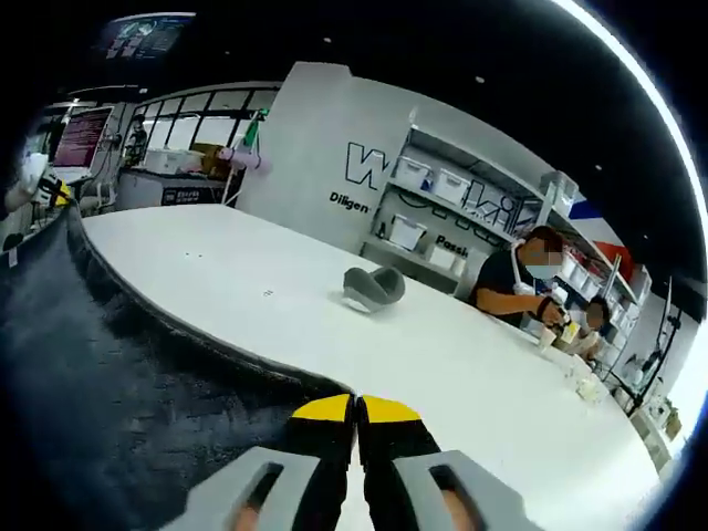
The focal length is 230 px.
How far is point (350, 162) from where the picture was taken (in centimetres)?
235.4

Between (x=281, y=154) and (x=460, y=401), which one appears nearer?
(x=460, y=401)

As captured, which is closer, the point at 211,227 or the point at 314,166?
the point at 211,227

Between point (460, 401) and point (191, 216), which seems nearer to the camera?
point (460, 401)

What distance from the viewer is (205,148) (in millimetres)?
2019

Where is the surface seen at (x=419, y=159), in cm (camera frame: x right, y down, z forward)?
(69.0, -136.2, 220.4)

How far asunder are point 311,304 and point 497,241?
261.5 centimetres

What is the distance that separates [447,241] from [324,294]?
227.9 centimetres

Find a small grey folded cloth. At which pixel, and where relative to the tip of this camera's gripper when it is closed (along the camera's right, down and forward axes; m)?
[374, 287], offset (0.027, -0.052, 0.355)

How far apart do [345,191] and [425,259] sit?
1170 mm

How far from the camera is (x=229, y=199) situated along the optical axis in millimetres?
2305

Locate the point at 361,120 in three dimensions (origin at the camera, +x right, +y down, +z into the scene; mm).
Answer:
(58, -1880, 2170)

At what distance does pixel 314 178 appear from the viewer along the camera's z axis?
8.034 feet

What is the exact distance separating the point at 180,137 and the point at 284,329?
498.6 centimetres

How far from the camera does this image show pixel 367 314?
1.647 feet

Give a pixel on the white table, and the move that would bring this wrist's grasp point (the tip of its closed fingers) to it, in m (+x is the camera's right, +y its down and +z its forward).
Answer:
[443, 355], offset (0.169, 0.091, 0.320)

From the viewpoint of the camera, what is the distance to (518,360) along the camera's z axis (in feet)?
1.850

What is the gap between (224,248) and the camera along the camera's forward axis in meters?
0.530

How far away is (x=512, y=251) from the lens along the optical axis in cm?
101.3
